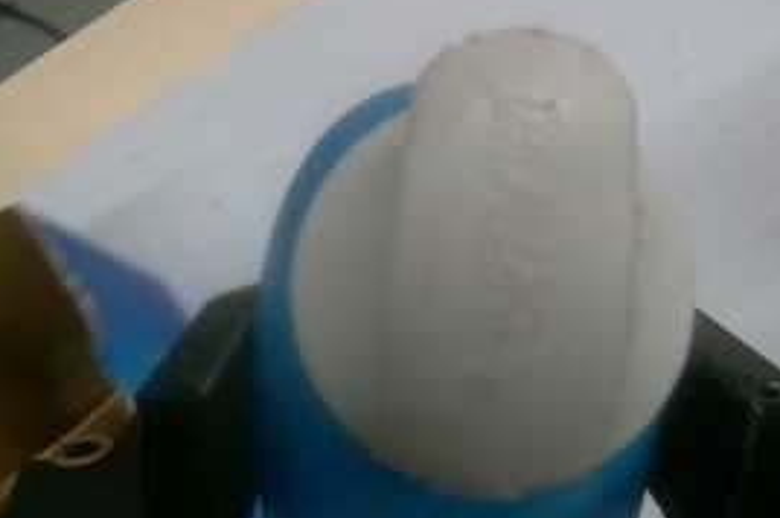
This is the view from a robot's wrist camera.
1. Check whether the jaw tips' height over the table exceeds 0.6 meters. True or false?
false
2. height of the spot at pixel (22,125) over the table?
It's 0.000 meters up.
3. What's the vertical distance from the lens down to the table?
The camera is at 0.416 meters.
